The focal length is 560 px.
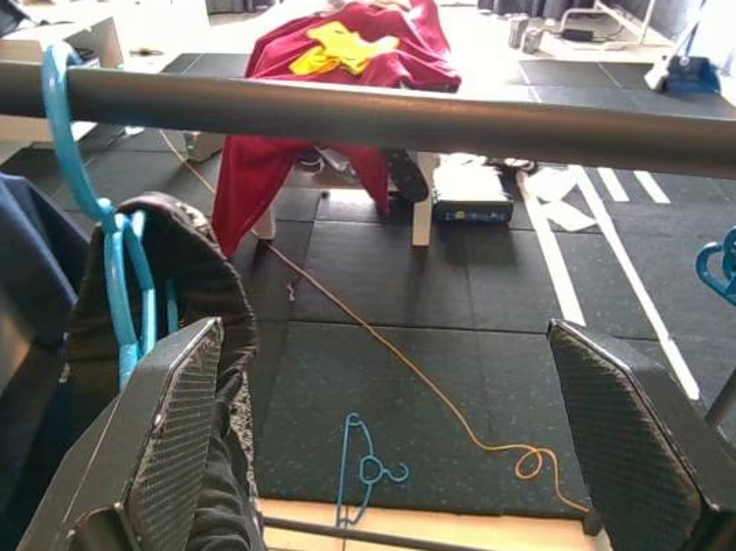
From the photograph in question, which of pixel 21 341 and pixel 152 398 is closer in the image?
pixel 152 398

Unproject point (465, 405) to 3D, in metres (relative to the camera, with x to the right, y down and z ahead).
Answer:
(0.201, 0.268, 1.165)

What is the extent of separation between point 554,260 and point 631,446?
4.982 ft

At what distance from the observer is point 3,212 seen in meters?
0.309

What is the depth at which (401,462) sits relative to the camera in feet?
3.497

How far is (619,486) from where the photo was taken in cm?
8.7

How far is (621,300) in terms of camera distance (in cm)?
141.4

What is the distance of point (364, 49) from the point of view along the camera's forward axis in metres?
1.277

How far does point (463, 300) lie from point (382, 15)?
743 mm

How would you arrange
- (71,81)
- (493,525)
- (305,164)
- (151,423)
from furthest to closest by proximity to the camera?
(305,164)
(493,525)
(71,81)
(151,423)

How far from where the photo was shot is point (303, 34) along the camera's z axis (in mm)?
1382

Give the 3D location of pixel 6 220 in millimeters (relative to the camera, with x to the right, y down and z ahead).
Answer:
(-207, -31, 309)

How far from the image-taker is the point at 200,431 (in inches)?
3.68

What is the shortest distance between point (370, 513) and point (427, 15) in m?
1.281

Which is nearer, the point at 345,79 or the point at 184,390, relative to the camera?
the point at 184,390

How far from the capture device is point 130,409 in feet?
0.256

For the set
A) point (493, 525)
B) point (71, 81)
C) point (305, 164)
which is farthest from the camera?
point (305, 164)

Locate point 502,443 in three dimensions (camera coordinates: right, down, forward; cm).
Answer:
(26.1, 32.7, 110.4)

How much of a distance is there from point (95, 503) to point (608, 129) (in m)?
0.219

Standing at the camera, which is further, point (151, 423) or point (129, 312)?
point (129, 312)

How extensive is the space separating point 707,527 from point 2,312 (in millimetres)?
348

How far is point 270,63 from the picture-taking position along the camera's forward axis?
4.328 feet

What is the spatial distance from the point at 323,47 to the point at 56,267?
3.697 feet
